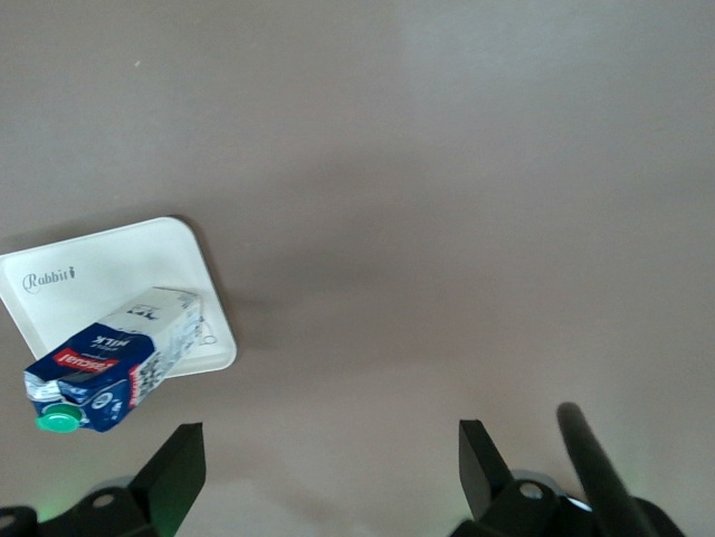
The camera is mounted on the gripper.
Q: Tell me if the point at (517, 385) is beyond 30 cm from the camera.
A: yep
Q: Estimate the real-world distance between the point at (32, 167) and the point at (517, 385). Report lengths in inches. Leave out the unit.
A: 26.5
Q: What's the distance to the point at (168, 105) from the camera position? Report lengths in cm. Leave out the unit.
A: 48.6
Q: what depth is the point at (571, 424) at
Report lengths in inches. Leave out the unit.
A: 6.9
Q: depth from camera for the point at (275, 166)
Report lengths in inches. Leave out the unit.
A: 19.6
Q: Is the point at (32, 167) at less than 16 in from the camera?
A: nope
